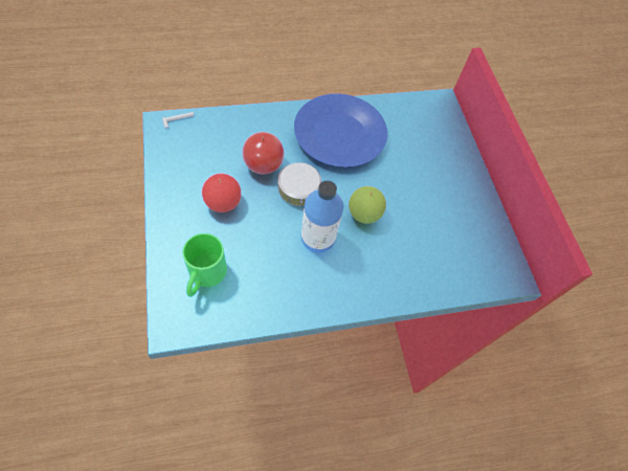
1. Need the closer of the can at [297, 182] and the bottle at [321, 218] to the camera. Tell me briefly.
Looks like the bottle.
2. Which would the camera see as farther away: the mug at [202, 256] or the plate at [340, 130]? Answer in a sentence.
That's the plate.
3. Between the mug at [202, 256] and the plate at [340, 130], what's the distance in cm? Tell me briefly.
Straight line: 41.1 cm.
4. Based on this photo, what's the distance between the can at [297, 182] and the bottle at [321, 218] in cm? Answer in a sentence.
The distance is about 15.9 cm.
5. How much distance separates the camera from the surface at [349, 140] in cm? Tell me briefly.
About 102.3 cm from the camera.
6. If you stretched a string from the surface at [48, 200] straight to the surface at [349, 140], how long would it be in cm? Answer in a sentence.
My estimate is 149.8 cm.
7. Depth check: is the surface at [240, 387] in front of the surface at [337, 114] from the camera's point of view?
No.
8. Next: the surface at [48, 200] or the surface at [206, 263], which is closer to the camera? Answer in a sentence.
The surface at [206, 263] is in front.
